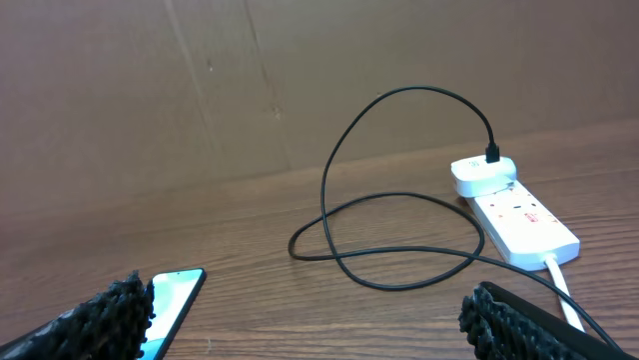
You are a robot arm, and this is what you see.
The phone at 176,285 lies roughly 36.0 centimeters from the fingertips.
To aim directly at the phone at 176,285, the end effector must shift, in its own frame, down.
